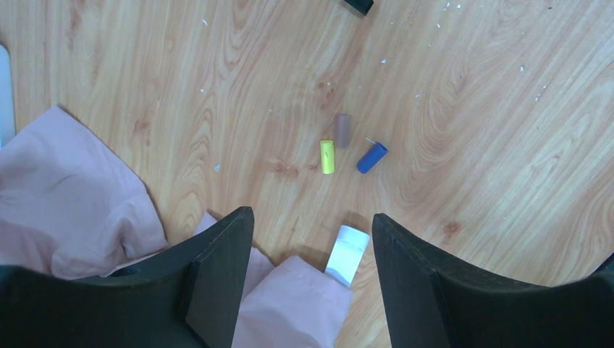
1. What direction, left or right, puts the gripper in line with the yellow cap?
right
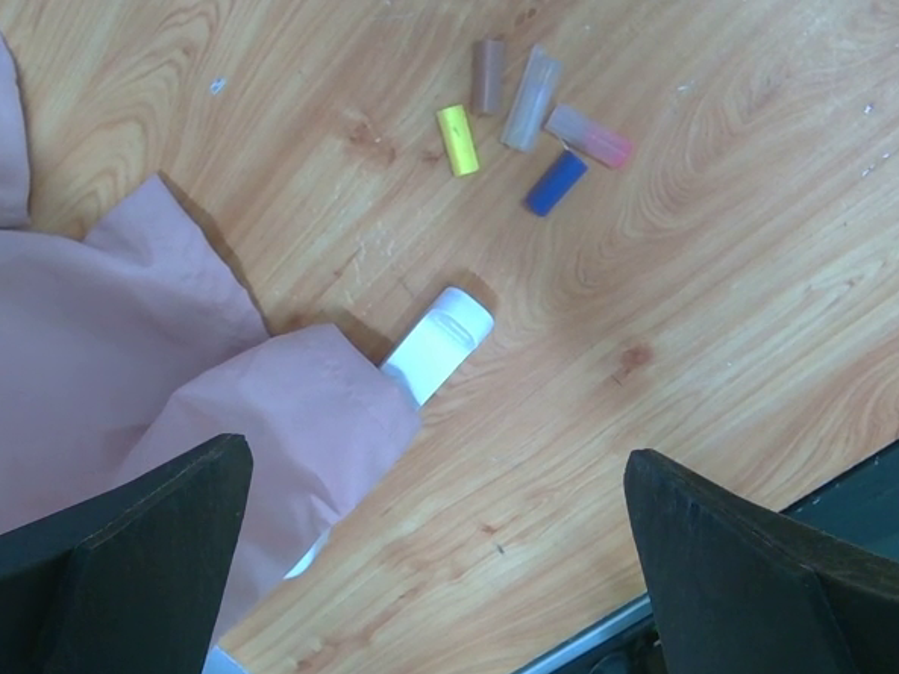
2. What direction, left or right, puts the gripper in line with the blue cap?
right
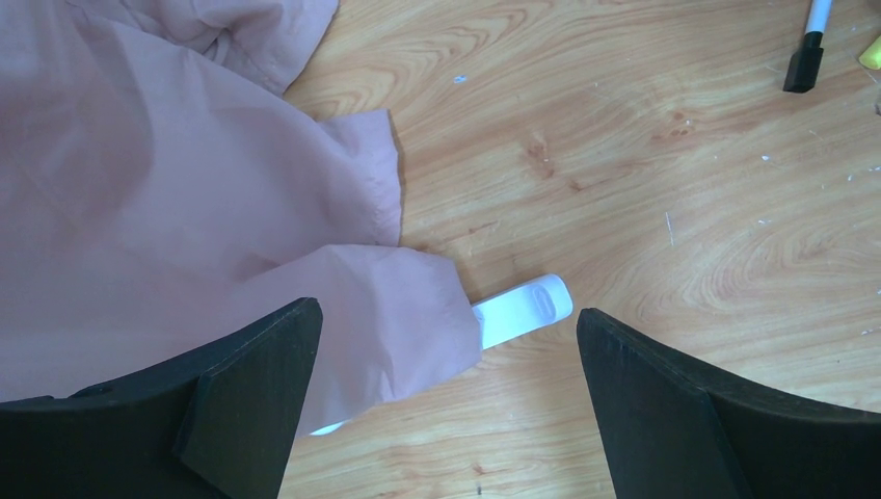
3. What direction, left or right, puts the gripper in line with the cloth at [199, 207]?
left
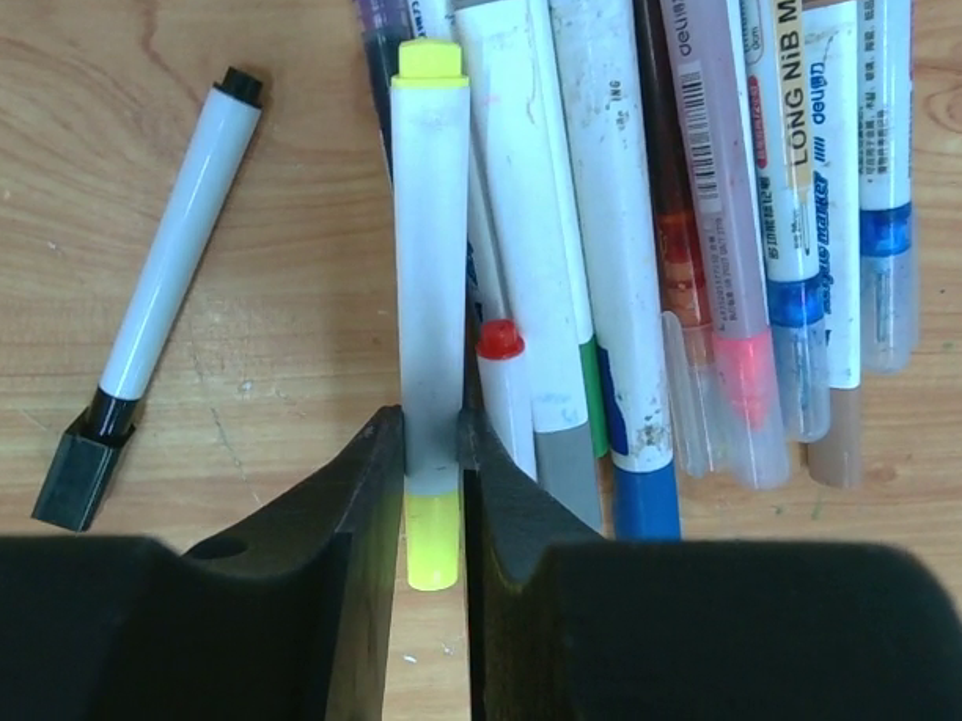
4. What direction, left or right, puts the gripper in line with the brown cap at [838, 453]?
right
